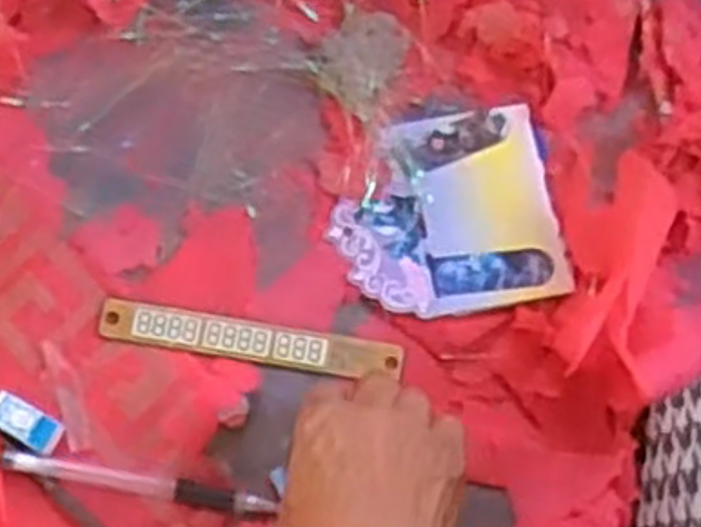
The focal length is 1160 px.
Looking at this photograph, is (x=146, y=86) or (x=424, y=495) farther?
(x=146, y=86)

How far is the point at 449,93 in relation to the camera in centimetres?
60.3

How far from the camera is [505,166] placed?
58.9 centimetres

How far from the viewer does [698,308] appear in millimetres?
576

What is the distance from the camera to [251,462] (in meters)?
0.558

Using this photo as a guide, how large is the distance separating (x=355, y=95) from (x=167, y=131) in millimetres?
97

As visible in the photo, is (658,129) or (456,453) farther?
(658,129)

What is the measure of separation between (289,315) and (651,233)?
0.173 metres

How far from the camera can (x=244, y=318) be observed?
568mm

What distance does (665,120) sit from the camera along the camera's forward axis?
1.938 ft

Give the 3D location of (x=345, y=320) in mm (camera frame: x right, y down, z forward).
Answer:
(-2, 28, 570)

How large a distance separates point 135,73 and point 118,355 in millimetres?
144

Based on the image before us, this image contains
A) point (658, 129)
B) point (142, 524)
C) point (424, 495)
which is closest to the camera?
point (424, 495)

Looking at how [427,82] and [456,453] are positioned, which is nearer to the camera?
[456,453]

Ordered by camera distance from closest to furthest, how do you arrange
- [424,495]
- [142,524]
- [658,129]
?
[424,495], [142,524], [658,129]

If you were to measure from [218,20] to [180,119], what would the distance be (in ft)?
0.175

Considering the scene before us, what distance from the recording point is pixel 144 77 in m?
0.589

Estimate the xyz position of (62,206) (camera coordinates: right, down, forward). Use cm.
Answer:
(-14.5, -2.9, 57.8)

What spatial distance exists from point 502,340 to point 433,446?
4.03 inches

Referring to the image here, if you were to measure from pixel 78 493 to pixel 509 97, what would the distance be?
29.2 centimetres

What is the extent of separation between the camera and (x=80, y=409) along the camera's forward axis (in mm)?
555

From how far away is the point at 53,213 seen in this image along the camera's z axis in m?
0.578

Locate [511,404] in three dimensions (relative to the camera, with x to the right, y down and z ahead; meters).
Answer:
(0.077, 0.068, 0.563)
